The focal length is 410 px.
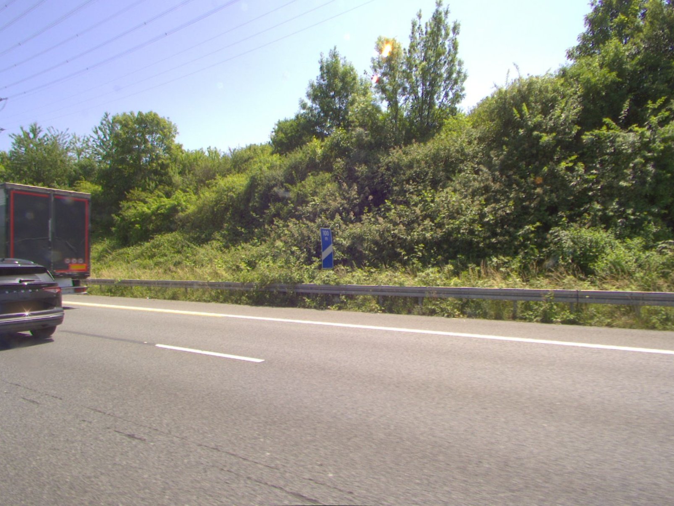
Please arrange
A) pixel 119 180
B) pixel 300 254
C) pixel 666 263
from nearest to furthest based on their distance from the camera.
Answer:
pixel 666 263 < pixel 300 254 < pixel 119 180

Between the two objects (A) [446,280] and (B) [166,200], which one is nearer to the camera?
(A) [446,280]

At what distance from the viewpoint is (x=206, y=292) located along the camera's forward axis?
55.5ft

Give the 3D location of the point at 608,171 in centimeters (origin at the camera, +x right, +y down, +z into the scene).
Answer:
(963, -276, 1507)

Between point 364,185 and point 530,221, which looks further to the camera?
point 364,185

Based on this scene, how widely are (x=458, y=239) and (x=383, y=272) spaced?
2.90m

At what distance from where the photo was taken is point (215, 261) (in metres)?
20.9

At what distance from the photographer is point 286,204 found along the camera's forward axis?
73.3ft

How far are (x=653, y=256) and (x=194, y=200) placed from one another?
25.2 metres

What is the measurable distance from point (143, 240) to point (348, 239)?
17.4 m

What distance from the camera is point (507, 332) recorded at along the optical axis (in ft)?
29.9

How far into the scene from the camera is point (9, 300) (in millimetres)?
7180

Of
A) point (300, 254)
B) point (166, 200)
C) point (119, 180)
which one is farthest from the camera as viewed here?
point (119, 180)

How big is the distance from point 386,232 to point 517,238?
185 inches

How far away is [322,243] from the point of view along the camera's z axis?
15.6 m

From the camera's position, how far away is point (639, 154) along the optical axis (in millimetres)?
14542

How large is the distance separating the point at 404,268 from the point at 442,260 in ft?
4.66

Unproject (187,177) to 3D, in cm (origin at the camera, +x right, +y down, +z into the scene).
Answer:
(-1288, -621, 3524)

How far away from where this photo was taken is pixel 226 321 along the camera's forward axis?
10.9 metres

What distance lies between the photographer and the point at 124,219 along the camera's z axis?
28.6 meters

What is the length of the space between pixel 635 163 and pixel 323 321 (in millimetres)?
11829

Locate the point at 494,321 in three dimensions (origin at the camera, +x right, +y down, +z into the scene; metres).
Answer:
(4.09, 1.72, 10.89)

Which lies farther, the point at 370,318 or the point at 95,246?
the point at 95,246
